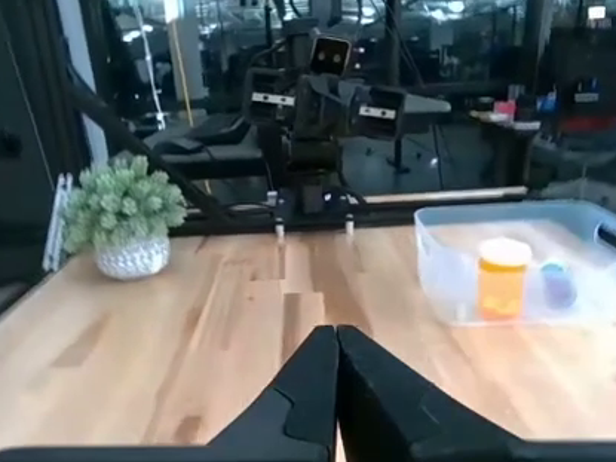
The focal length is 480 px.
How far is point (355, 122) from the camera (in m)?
0.59
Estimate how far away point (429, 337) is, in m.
0.44
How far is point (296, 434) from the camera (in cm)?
6.0
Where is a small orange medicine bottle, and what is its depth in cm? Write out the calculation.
Position in the image: (503, 253)
Edge pixels: (503, 320), (505, 239)
Size in pixels = sqrt((505 - 503)^2 + (320 - 239)^2) = 81 px
Physical size: about 7.7 cm
Depth = focal length * physical size / size in pixels = 480 * 7.7 / 81 = 45.6 cm
